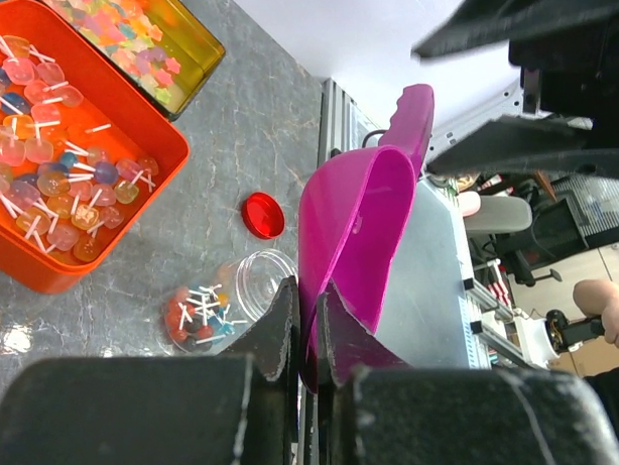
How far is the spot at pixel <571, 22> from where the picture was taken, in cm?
16.8 cm from the camera.

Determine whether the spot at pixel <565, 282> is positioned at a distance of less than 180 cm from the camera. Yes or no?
No

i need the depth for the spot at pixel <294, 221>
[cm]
Its depth is about 58.0 cm.

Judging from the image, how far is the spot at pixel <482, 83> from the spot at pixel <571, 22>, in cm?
approx 74.6 cm

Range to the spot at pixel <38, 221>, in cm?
Estimated at 31.8 cm.

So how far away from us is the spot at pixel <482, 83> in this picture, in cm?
About 83.2 cm from the camera.

